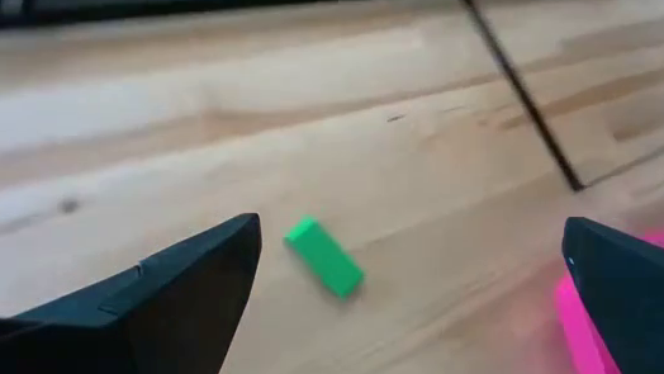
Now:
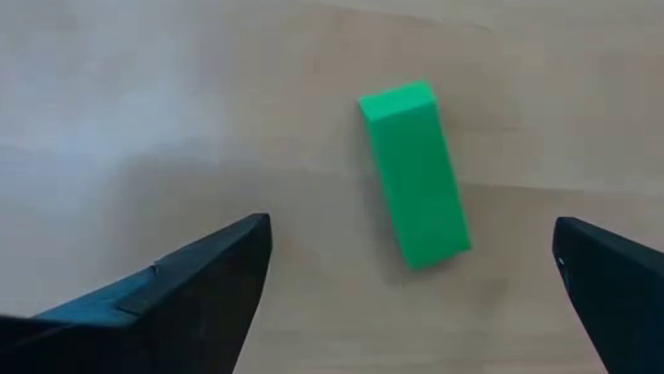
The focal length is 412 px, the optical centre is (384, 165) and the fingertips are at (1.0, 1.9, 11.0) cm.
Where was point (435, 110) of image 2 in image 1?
[319, 223]
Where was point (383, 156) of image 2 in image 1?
[304, 252]
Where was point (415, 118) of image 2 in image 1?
[311, 230]
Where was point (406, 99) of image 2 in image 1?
[304, 225]
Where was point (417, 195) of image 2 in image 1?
[327, 261]
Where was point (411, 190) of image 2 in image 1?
[323, 261]
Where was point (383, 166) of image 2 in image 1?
[306, 256]
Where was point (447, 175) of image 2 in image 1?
[337, 249]
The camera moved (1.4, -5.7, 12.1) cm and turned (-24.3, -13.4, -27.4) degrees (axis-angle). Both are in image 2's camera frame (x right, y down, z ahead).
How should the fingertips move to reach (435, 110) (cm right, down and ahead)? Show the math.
Same point in image 1: (319, 223)
Lens distortion: small
With the camera's turn undone = (319, 223) rotated by (24.3, 13.4, 27.4) degrees = (436, 36)
Parallax in y = 36 − 110 = -74 px
Pixels from centre = 36 − 165 = -129 px
Depth = (focal length × move down − pixels from centre × move ahead) / parallax = (412 × (-5.7) − (-129) × 12.1) / (-74) = (-2348.4 − (-1560.9)) / (-74) = -787.5 / (-74) = 10.6 cm
Right of the camera = (x − centre x) × depth / focal length = (435 − 384) × 10.6 / 412 = 1.3 cm
Down from the camera = (y − centre y) × depth / focal length = (110 − 165) × 10.6 / 412 = -1.4 cm
From the fingertips = (right, down, depth) − fingertips = (1.3, -1.4, 10.6) − (1.0, 1.9, 11.0) = (0.3, -3.3, -0.4) cm
Is that point where the fingertips would close? no
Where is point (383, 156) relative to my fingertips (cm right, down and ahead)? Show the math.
Same point in image 1: (304, 252)
Lens distortion: small
With the camera's turn undone = (304, 252) rotated by (24.3, 13.4, 27.4) degrees = (410, 57)
Parallax in y = 57 − 156 = -99 px
Pixels from centre = 57 − 165 = -108 px
Depth = (focal length × move down − pixels from centre × move ahead) / parallax = (412 × (-5.7) − (-108) × 12.1) / (-99) = (-2348.4 − (-1306.8)) / (-99) = -1041.6 / (-99) = 10.5 cm
Right of the camera = (x − centre x) × depth / focal length = (383 − 384) × 10.5 / 412 = 0.0 cm
Down from the camera = (y − centre y) × depth / focal length = (156 − 165) × 10.5 / 412 = -0.2 cm
From the fingertips = (right, down, depth) − fingertips = (0.0, -0.2, 10.5) − (1.0, 1.9, 11.0) = (-1.0, -2.1, -0.5) cm
Is that point where the fingertips would close? no
